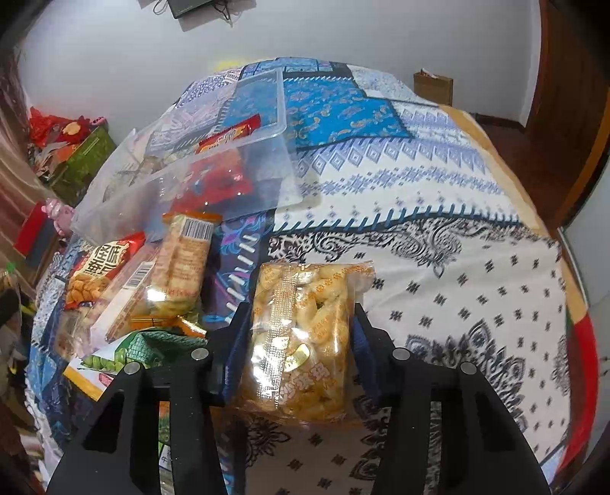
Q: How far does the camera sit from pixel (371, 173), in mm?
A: About 188 mm
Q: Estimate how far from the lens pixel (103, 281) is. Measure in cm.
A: About 14.5 cm
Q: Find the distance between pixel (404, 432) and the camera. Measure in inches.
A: About 1.7 in
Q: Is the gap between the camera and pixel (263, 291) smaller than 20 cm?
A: Yes
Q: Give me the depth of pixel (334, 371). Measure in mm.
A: About 84 mm
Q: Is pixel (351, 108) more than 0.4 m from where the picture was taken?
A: No
